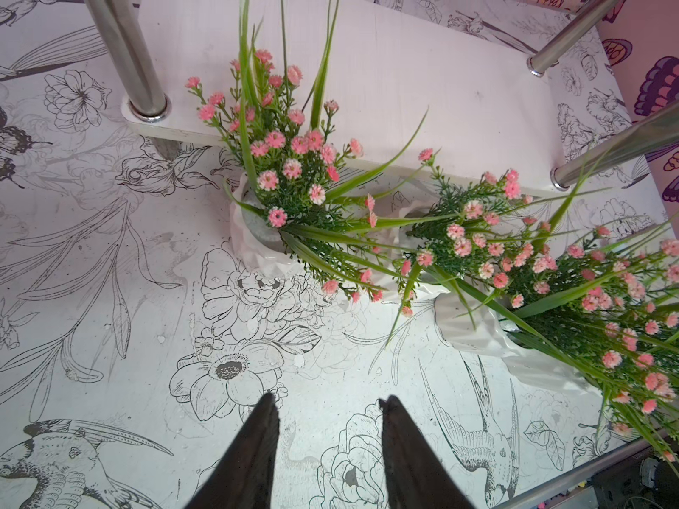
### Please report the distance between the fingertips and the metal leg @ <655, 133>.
Distance is 38.8 centimetres.

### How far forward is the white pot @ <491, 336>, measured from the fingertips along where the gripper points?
About 14.7 centimetres, forward only.

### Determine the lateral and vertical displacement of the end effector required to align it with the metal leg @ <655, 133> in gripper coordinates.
The in-plane displacement from the gripper axis to the metal leg @ <655, 133> amounts to 30.9 centimetres right and 5.7 centimetres up.

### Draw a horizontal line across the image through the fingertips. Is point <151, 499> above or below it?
In the image, point <151, 499> is below the fingertips.

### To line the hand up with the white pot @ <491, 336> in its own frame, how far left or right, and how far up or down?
It's 15.3 centimetres right and 10.6 centimetres down in the gripper's frame.

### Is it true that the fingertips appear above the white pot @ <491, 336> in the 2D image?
No.

